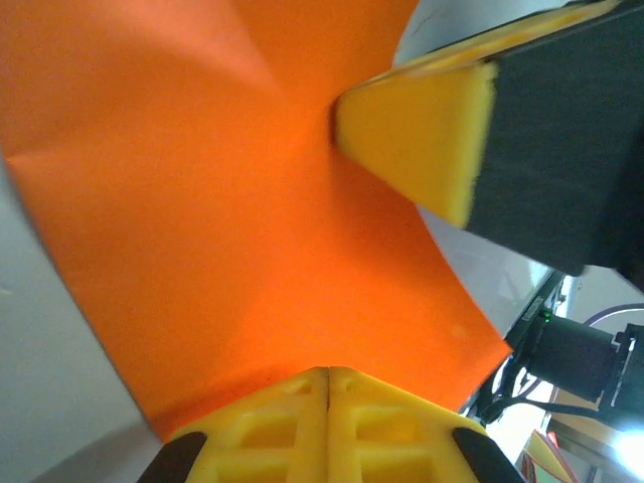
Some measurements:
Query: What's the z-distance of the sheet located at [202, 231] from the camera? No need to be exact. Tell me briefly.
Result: Looking through the camera, the sheet located at [202, 231] is about 8 centimeters away.
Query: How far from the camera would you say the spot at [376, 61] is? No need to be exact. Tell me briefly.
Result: Along the camera's viewing axis, the spot at [376, 61] is 11 centimeters out.
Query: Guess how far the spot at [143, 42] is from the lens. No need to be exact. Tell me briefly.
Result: The distance between the lens and the spot at [143, 42] is 7 centimeters.
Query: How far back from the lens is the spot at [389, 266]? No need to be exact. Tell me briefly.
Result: The depth of the spot at [389, 266] is 15 centimeters.
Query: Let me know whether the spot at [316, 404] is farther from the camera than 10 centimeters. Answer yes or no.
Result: no
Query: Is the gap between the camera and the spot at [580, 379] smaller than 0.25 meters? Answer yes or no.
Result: no
